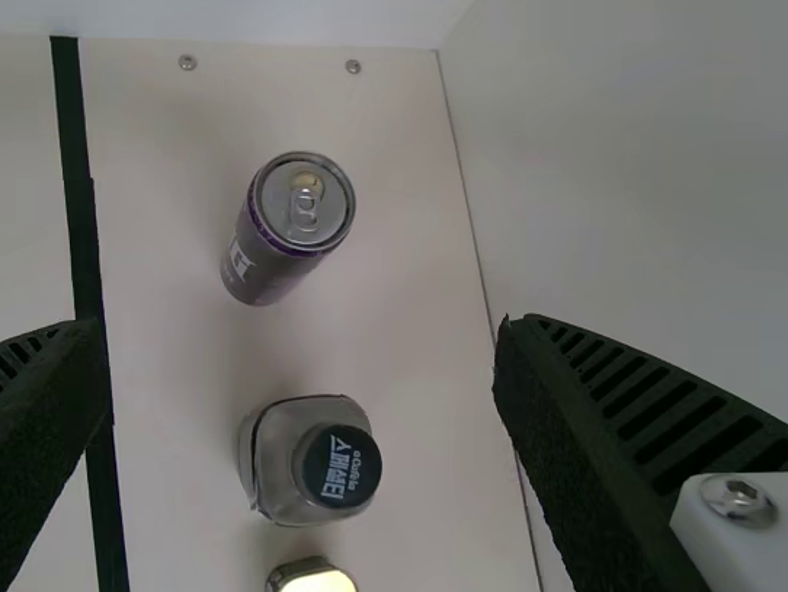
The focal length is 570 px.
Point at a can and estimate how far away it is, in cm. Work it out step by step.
Pixel: (300, 205)
Opposite edges: (247, 192), (317, 262)
Apparent span = √((317 − 247)² + (262 − 192)²) = 99 px
Physical span ≈ 5.0 cm
Depth = focal length × physical span ÷ apparent span = 570 × 5.0 ÷ 99 = 28.8 cm
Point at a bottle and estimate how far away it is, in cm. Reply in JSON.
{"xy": [308, 460], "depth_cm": 25.6}
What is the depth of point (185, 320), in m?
0.412
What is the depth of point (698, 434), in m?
0.075
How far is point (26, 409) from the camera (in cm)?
8.4
